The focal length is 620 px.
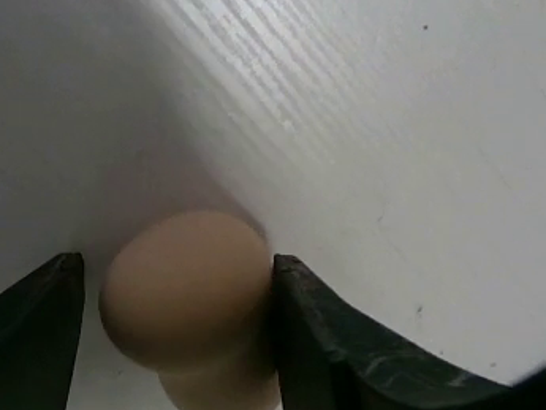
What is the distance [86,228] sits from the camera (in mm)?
144

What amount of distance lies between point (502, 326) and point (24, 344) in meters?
0.149

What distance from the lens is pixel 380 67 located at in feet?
0.497

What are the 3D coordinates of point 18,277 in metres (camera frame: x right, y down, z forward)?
(-0.061, 0.018, 0.144)

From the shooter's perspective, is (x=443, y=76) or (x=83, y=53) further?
(x=443, y=76)

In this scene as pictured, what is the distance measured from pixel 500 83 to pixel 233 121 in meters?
0.069

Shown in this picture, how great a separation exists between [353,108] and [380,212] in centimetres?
3.0

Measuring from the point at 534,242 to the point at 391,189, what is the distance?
5.1 centimetres

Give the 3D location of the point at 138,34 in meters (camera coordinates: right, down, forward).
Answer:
(-0.029, -0.037, 0.131)

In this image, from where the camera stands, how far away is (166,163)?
144 mm

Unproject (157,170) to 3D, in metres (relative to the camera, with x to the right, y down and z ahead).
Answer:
(-0.027, -0.008, 0.144)

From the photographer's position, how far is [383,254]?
0.568 feet

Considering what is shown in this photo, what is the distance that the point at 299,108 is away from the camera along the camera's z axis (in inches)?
5.88

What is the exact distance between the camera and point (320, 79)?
14.8cm

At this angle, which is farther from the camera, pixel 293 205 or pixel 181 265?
pixel 293 205

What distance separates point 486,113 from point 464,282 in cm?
5.0

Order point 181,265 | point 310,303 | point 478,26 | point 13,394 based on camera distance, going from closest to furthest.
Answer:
point 13,394, point 310,303, point 181,265, point 478,26

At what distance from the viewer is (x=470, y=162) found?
0.170m

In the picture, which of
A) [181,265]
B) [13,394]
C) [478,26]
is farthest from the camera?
[478,26]

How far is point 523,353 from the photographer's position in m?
0.204

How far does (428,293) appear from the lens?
183 millimetres

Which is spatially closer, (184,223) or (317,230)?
(184,223)
